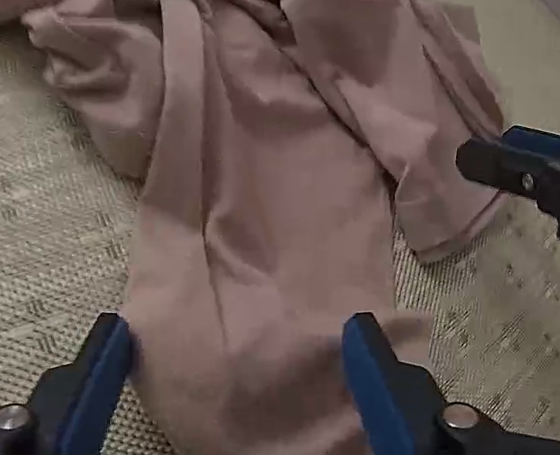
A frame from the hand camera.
Estimate the distance from the camera to the spot at column 420, row 424. Use a full sentence.
The spot at column 420, row 424 lies at roughly 3 in from the camera.

Is the spot at column 221, row 327 nearer to the point the photo was taken from than the spot at column 526, row 336?
yes

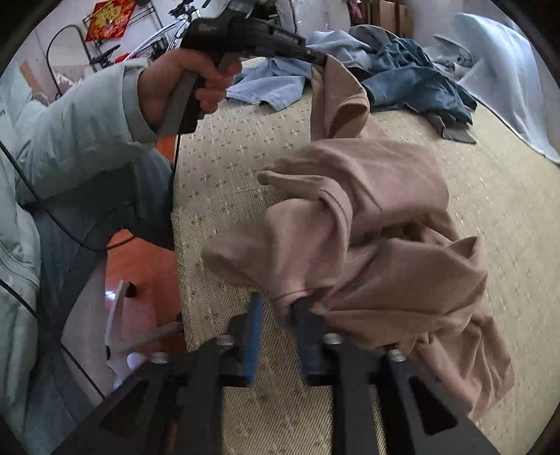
Estimate the distance from the camera to the spot at column 163, row 186. Use a full sentence.
The spot at column 163, row 186 lies at roughly 13 in from the camera.

Is the spot at column 236, row 338 nearer to the point the photo was taken from than the spot at column 151, row 187?
yes

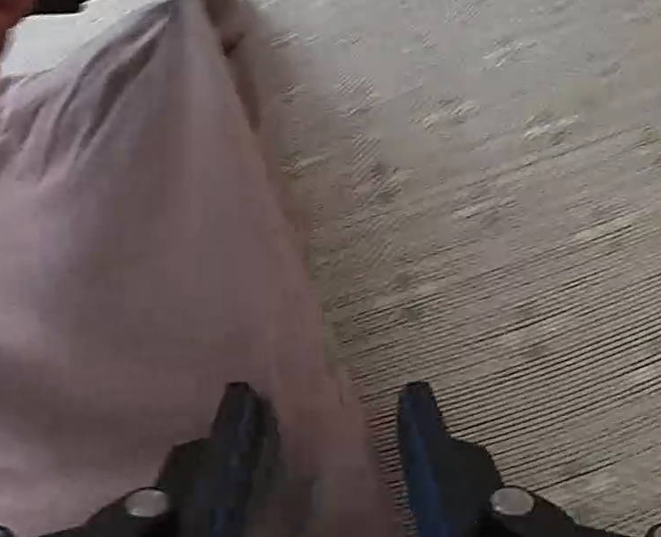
Estimate the distance from the camera to the spot at column 525, row 412. Use a full sentence.
The spot at column 525, row 412 lies at roughly 6 in from the camera.

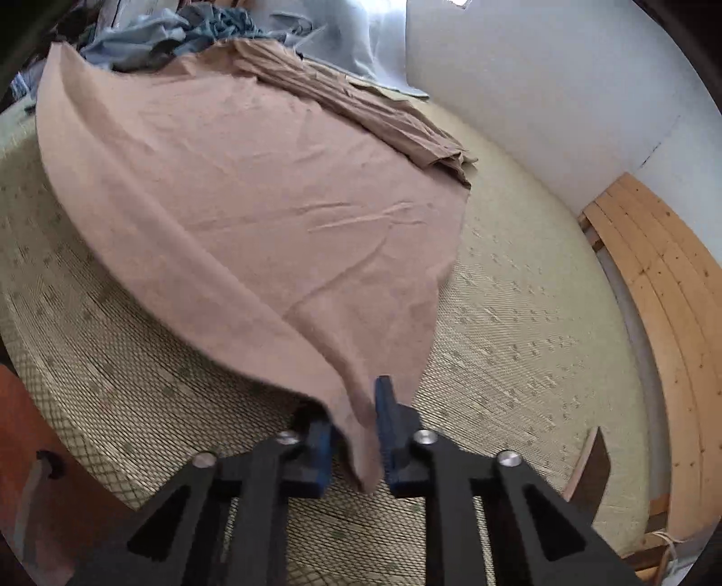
Estimate the distance from the camera to the spot at column 160, row 274. Use a full sentence.
The spot at column 160, row 274 lies at roughly 4 in from the camera.

